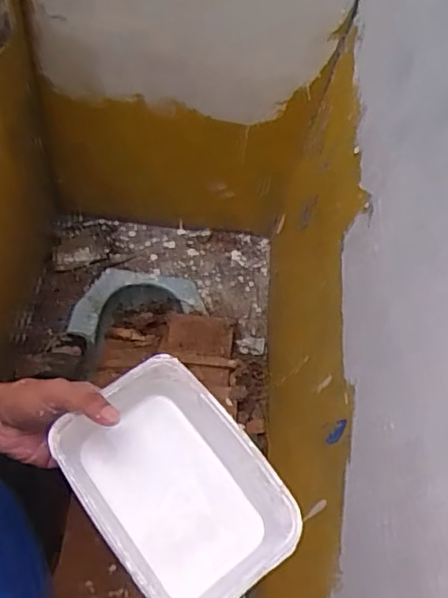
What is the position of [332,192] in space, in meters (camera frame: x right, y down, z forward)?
(0.198, -0.196, 1.074)

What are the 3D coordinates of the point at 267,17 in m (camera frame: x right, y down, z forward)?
(0.081, -0.526, 1.069)

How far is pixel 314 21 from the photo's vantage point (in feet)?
3.591

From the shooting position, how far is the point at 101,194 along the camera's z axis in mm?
1566

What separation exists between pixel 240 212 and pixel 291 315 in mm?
468

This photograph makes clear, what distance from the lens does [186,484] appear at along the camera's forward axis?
0.502 meters

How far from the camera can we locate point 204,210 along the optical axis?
1.598 m

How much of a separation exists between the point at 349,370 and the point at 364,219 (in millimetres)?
223

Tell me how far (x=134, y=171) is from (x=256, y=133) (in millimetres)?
341

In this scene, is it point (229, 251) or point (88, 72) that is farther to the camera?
point (229, 251)

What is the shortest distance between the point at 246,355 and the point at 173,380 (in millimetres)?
986

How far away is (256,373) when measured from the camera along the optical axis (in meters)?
1.441

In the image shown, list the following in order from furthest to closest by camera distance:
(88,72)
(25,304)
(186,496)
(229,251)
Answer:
(229,251) > (25,304) > (88,72) > (186,496)

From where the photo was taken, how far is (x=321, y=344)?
1.088m

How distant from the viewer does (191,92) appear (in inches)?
49.20

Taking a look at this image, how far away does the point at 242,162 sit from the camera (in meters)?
1.442

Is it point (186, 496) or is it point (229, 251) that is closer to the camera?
point (186, 496)

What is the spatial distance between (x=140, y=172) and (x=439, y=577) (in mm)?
1190

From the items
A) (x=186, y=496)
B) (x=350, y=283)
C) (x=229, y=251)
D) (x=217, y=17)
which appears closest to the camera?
(x=186, y=496)

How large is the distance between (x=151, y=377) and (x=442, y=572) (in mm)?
308

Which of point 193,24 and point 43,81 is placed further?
point 43,81

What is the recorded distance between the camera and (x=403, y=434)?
648 mm

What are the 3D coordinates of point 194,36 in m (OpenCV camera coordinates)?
(-0.056, -0.504, 1.095)
